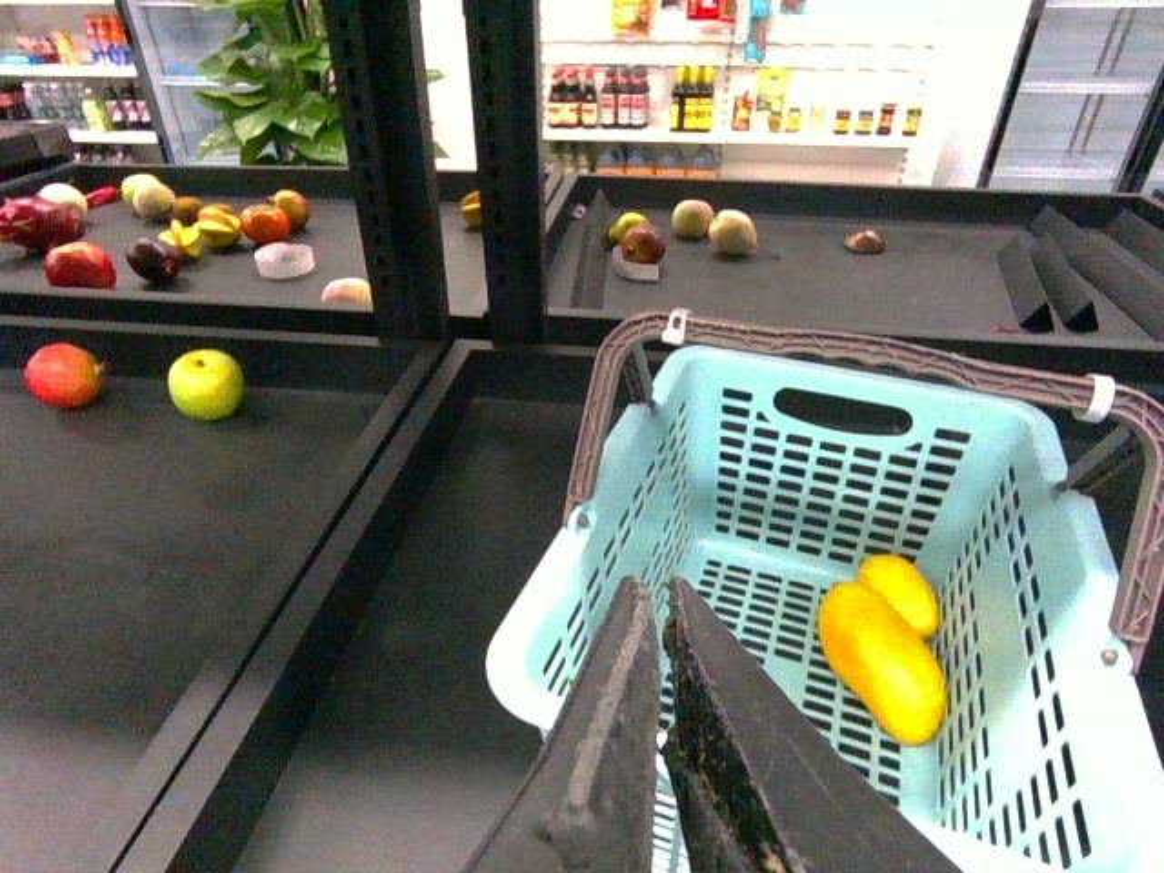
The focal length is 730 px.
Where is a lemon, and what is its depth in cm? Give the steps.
Position in the image: (886, 573)
Edges: (868, 557), (938, 619)
Size in pixels = √((938 - 868)² + (619 - 557)²) = 94 px
Actual size ≈ 7.1 cm
Depth = focal length × actual size / size in pixels = 730 × 7.1 / 94 = 55.1 cm
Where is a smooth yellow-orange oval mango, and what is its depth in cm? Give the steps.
Position in the image: (870, 644)
Edges: (852, 689), (915, 634)
Size in pixels = √((915 - 852)² + (689 - 634)²) = 84 px
Actual size ≈ 6.1 cm
Depth = focal length × actual size / size in pixels = 730 × 6.1 / 84 = 53.0 cm
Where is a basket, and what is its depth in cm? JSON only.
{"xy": [766, 471], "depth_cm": 62.5}
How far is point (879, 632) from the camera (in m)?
0.530
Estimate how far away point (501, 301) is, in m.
0.887
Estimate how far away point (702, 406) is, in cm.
61.9
